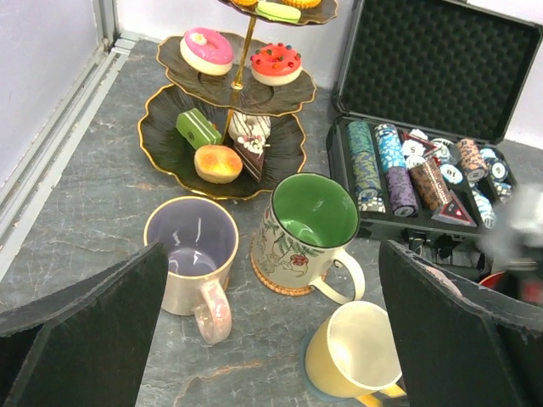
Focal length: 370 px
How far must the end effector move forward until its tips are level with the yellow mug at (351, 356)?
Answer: 4.2 cm
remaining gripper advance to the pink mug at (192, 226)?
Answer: 14.9 cm
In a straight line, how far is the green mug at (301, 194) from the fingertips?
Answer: 30.6 cm
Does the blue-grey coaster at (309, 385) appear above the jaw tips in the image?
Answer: no
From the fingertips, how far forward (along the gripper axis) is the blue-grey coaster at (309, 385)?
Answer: 2.2 cm
